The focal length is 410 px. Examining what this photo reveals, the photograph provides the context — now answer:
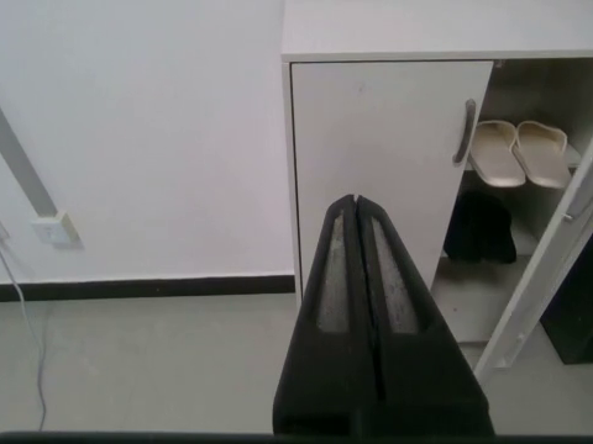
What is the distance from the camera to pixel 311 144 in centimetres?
54.7

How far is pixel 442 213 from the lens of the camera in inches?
25.53

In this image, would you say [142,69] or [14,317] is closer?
[142,69]

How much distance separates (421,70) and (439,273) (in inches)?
27.03

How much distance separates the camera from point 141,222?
3.393ft

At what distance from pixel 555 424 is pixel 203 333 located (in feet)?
3.006

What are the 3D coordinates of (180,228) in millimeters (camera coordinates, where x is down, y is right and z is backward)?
(18, -292, -1047)

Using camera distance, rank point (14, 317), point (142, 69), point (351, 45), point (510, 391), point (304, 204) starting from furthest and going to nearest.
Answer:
1. point (14, 317)
2. point (510, 391)
3. point (142, 69)
4. point (304, 204)
5. point (351, 45)

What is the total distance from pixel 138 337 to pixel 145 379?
0.421ft

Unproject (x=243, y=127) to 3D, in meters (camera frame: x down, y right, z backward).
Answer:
(-0.198, -0.108, -0.856)

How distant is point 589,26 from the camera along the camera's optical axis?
1.757 feet

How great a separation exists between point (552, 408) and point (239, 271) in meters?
0.881

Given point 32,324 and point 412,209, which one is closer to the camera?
point 412,209

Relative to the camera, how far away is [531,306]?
0.773 meters

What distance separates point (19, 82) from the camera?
79.7 centimetres

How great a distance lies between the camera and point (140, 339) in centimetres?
111.8

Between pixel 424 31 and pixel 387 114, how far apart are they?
0.389 ft

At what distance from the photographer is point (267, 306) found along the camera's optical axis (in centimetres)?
117.3

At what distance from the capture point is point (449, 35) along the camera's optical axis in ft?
1.654

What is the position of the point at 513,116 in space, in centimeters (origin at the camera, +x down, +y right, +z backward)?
(-22.6, 46.3, -82.9)

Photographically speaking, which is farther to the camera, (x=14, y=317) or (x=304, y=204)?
(x=14, y=317)

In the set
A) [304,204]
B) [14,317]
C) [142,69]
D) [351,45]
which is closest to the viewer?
[351,45]

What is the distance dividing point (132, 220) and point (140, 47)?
1.430ft
